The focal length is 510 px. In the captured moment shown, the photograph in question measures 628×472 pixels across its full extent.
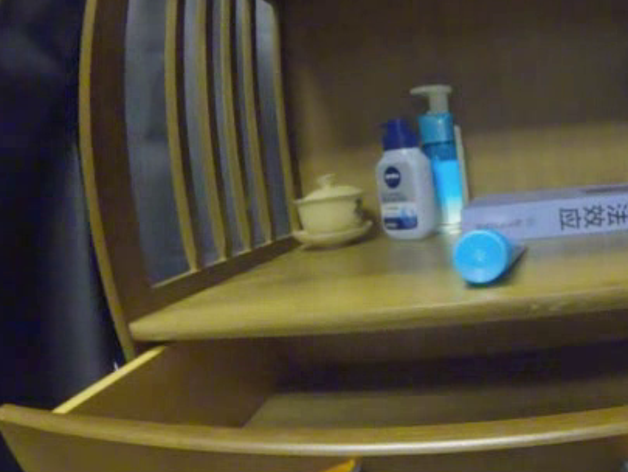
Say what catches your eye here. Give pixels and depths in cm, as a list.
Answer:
- countertop (363,292): 30.7 cm

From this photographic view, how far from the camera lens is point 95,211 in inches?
12.27

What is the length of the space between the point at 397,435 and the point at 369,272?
8.98 inches

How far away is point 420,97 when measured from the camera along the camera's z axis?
0.57 m

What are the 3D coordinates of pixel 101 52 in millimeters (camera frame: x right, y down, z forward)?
(-156, -139, 303)

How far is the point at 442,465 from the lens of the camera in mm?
133

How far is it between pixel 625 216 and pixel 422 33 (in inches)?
13.98

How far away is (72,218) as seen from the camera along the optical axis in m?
0.68

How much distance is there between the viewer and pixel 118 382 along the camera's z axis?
0.27 m

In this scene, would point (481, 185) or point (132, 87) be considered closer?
point (481, 185)

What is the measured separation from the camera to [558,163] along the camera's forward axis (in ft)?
1.71

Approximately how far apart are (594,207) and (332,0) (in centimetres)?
44.7

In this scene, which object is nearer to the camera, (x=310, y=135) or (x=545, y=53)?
(x=545, y=53)

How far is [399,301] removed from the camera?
0.883 feet

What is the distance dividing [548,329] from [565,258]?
0.475ft

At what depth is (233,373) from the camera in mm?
391

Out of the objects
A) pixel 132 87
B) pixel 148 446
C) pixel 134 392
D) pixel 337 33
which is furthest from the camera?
pixel 132 87

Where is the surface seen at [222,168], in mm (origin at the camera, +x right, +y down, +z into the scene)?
(-95, -77, 506)
